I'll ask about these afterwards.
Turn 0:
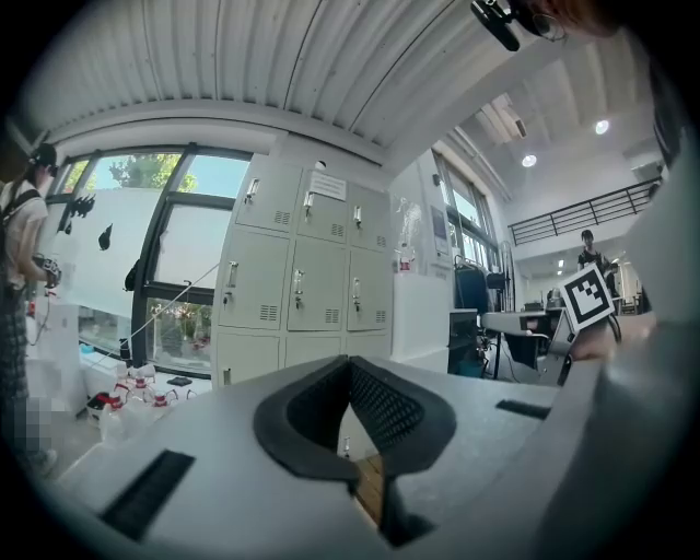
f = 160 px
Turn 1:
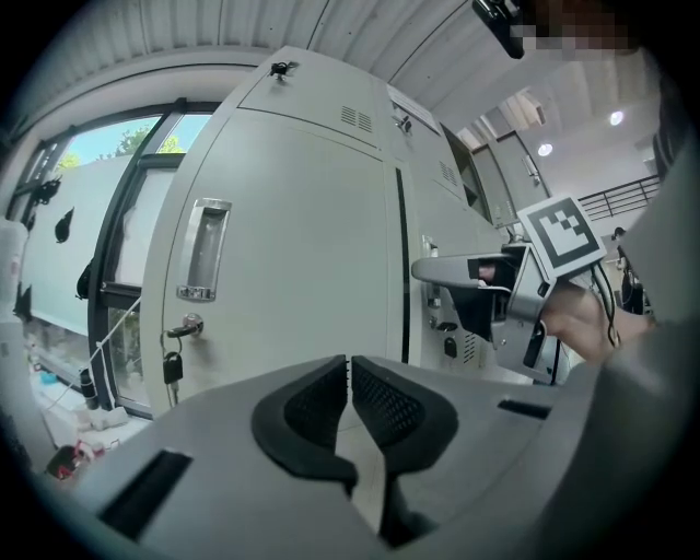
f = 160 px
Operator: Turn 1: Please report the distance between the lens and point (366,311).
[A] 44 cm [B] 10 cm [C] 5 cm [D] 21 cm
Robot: D
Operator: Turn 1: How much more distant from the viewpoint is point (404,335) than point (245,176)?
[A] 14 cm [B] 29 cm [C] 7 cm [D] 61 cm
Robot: C
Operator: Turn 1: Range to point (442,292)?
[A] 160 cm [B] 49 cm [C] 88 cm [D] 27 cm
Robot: D
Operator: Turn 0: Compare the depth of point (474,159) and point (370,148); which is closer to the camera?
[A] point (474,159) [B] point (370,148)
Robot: B
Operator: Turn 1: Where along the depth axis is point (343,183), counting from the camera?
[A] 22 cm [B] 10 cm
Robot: A
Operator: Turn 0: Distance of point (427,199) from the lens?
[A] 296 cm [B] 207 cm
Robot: B
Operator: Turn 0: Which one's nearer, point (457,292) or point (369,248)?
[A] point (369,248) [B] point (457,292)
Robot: A
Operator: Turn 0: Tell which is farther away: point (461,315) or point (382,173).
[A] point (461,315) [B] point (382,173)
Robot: B
